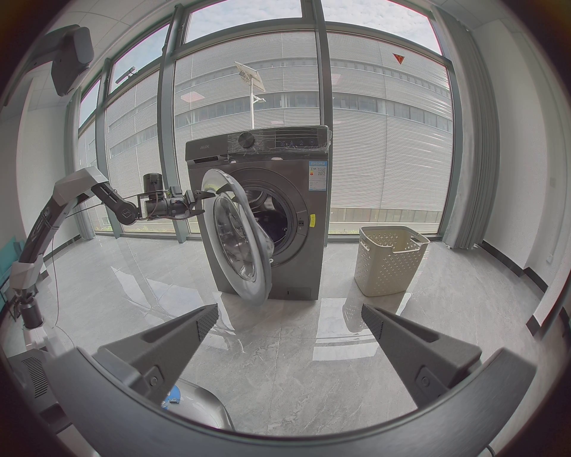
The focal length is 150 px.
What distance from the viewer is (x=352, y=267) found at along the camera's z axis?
105.8 cm

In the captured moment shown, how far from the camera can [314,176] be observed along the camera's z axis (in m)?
0.542

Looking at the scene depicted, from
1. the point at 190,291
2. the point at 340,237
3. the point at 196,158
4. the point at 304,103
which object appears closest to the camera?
the point at 196,158

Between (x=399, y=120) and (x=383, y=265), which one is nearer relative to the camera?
(x=383, y=265)

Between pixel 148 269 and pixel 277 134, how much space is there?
1445 mm

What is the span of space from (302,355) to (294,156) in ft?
2.554

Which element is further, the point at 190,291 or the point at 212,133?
the point at 212,133

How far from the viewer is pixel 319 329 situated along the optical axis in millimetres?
635

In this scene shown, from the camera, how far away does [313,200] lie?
57.9 cm

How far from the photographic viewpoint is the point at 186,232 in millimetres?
1531

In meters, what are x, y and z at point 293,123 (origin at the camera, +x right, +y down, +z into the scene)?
(0.059, -0.850, 1.105)

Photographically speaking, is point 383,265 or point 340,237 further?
point 340,237

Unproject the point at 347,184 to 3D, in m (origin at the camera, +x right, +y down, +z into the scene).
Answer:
(0.523, -0.374, 1.242)

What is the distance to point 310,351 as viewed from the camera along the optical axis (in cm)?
53.9

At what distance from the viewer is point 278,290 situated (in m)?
0.782

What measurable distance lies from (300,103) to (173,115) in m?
1.233

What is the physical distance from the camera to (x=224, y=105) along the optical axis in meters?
1.066

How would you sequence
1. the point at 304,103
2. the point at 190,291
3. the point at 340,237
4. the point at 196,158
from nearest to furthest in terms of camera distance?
the point at 196,158 → the point at 190,291 → the point at 304,103 → the point at 340,237

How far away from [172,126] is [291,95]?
45.89 inches

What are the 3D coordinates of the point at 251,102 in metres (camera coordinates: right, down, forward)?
(-0.288, -1.047, 1.050)

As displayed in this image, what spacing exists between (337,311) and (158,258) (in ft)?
5.071

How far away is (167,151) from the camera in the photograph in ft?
3.766

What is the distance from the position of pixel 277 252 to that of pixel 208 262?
0.780m
